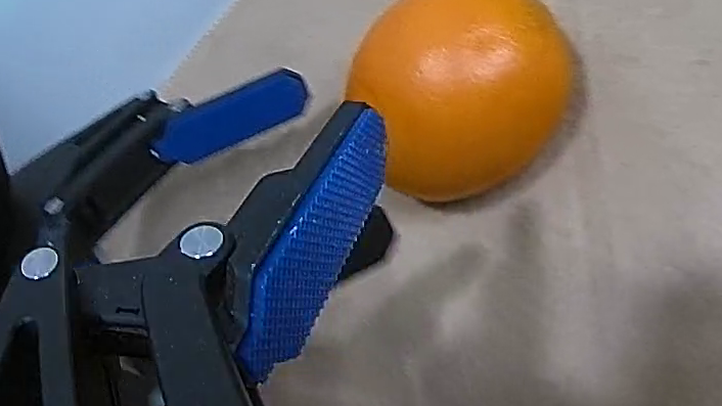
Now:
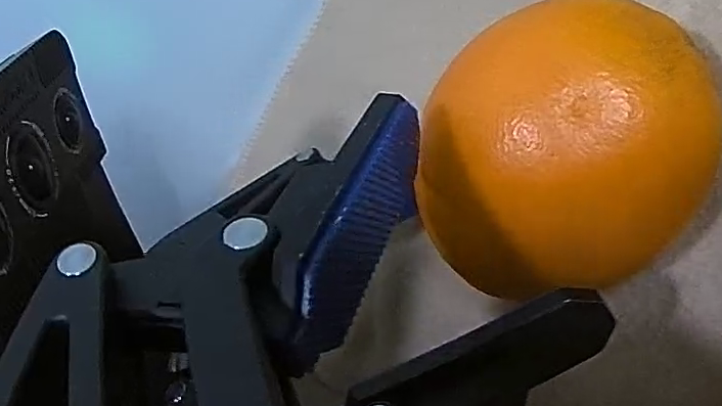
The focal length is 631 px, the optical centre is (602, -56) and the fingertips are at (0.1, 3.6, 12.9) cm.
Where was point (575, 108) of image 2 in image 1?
[479, 45]
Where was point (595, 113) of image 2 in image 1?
[492, 51]
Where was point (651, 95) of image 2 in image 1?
[531, 50]
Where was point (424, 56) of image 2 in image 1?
[342, 29]
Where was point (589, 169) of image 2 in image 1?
[480, 94]
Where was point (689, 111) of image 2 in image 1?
[552, 70]
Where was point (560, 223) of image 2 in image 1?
[449, 135]
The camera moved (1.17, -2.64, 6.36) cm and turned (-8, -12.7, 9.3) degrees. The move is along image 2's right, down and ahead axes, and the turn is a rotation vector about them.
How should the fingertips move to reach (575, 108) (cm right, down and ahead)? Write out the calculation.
In image 1: (479, 45)
Lens distortion: small
With the camera's turn undone = (479, 45) rotated by (8, 12.7, -9.3) degrees = (631, -38)
Parallax in y = -38 − 108 = -146 px
Pixels from centre = -38 − (-56) = 18 px
Depth = (focal length × move down − pixels from centre × move ahead) ÷ parallax = (631 × (-2.64) − 18 × 6.36) ÷ (-146) = (-1665.84 − 114.48) ÷ (-146) = -1780.32 ÷ (-146) = 12.2 cm
Right of the camera = (x − centre x) × depth ÷ focal length = (575 − 602) × 12.2 ÷ 631 = -0.5 cm
Down from the camera = (y − centre y) × depth ÷ focal length = (108 − (-56)) × 12.2 ÷ 631 = 3.2 cm
From the fingertips = (right, down, depth) − fingertips = (-0.5, 3.2, 12.2) − (0.1, 3.6, 12.9) = (-0.6, -0.4, -0.7) cm
Is that point where the fingertips would close? yes
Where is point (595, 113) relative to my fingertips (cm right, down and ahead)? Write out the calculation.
In image 1: (492, 51)
Lens distortion: small
With the camera's turn undone = (492, 51) rotated by (8, 12.7, -9.3) degrees = (644, -34)
Parallax in y = -34 − 113 = -147 px
Pixels from centre = -34 − (-56) = 22 px
Depth = (focal length × move down − pixels from centre × move ahead) ÷ parallax = (631 × (-2.64) − 22 × 6.36) ÷ (-147) = (-1665.84 − 139.92) ÷ (-147) = -1805.76 ÷ (-147) = 12.3 cm
Right of the camera = (x − centre x) × depth ÷ focal length = (595 − 602) × 12.3 ÷ 631 = -0.1 cm
Down from the camera = (y − centre y) × depth ÷ focal length = (113 − (-56)) × 12.3 ÷ 631 = 3.3 cm
From the fingertips = (right, down, depth) − fingertips = (-0.1, 3.3, 12.3) − (0.1, 3.6, 12.9) = (-0.2, -0.3, -0.6) cm
Is that point where the fingertips would close? yes
